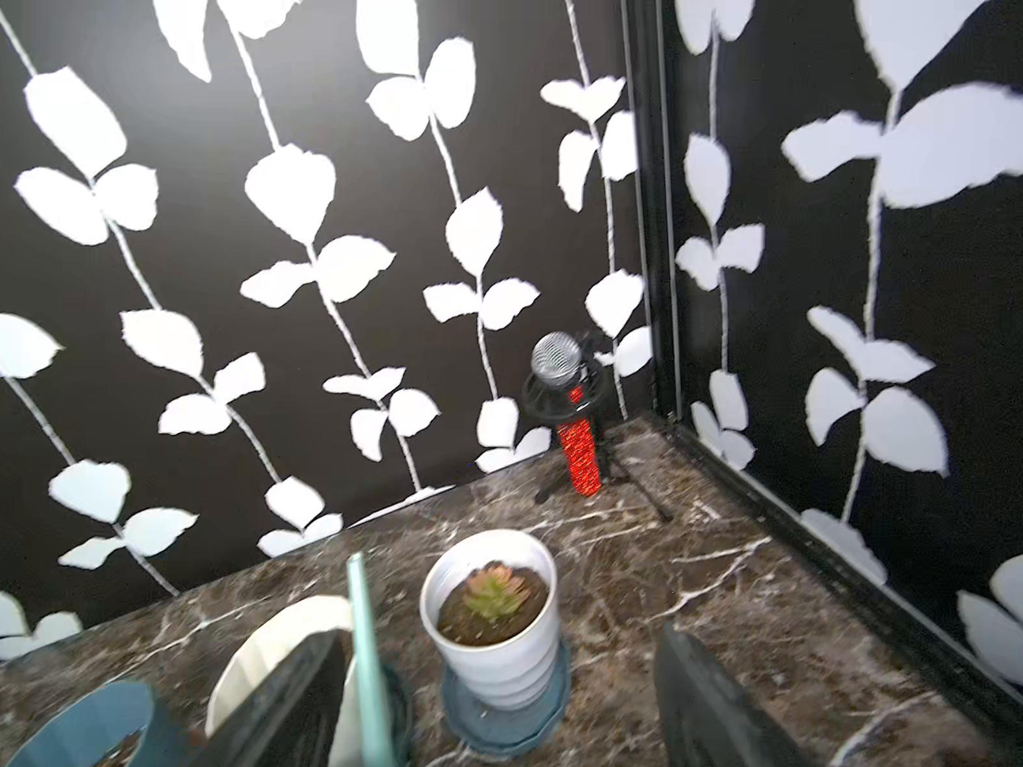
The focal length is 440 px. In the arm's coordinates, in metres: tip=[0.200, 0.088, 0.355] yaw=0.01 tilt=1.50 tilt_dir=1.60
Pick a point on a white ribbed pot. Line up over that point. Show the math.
White ribbed pot: at (505, 672)
Where the gripper would land: below the image
Gap right in the image ≈ -0.066 m
Gap up in the image ≈ 0.155 m
Image right, in the arm's axes = (cos(yaw), sin(yaw)) = (cos(0.01), sin(0.01)) = (1.000, 0.010)
Image up, in the arm's axes = (-sin(yaw), cos(yaw)) = (-0.010, 1.000)
Move = gap right · image right + gap up · image up = -0.066 · (1.000, 0.010) + 0.155 · (-0.010, 1.000) = (-0.068, 0.154) m
Goal = tip + move = (0.200, 0.088) + (-0.068, 0.154) = (0.132, 0.242) m
Distance to move = √((-0.068)² + 0.154²) = 0.168 m
Lined up already (within 0.02 m)? 0.168 ≥ 0.02, so no
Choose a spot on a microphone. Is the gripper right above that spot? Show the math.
Microphone: at (560, 370)
Where the gripper would land: below the image
Gap right in the image ≈ 0.037 m
Gap up in the image ≈ 0.356 m
Image right, in the arm's axes = (cos(yaw), sin(yaw)) = (cos(0.01), sin(0.01)) = (1.000, 0.010)
Image up, in the arm's axes = (-sin(yaw), cos(yaw)) = (-0.010, 1.000)
Move = gap right · image right + gap up · image up = 0.037 · (1.000, 0.010) + 0.356 · (-0.010, 1.000) = (0.033, 0.356) m
Goal = tip + move = (0.200, 0.088) + (0.033, 0.356) = (0.233, 0.444) m
Distance to move = √(0.033² + 0.356²) = 0.358 m
Lined up (within 0.02 m)? 0.358 ≥ 0.02, so no
